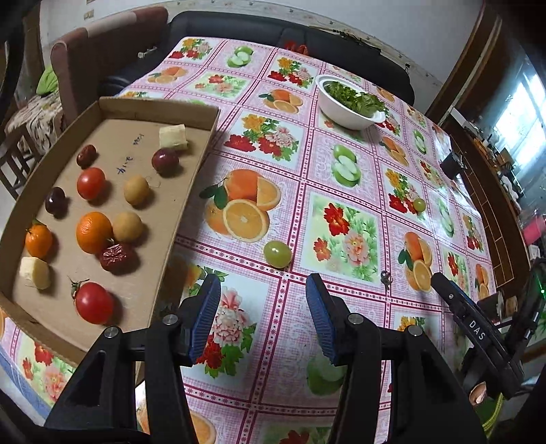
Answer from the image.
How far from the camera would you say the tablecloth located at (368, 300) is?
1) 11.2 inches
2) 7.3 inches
2) 7.3 inches
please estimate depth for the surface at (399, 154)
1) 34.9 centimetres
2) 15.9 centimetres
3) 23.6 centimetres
1) 34.9 centimetres
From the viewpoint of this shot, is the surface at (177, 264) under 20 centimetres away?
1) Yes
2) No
1) Yes
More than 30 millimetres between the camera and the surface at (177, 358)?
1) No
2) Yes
2) Yes
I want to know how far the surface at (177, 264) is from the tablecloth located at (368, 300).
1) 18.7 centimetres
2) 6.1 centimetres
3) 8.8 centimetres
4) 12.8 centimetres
1) 18.7 centimetres
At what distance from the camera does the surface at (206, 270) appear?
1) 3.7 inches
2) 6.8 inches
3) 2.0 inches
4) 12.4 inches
2) 6.8 inches
